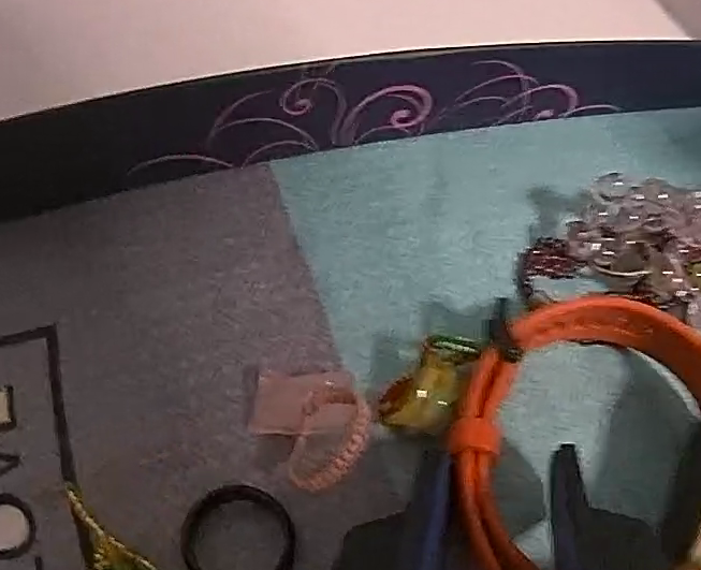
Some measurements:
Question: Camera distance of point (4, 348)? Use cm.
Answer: 13.8 cm

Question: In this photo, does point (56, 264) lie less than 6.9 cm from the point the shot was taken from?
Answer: No

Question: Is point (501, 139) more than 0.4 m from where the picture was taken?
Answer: No

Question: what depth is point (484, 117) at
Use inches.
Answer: 7.3 in

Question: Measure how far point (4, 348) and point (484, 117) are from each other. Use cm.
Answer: 14.3 cm

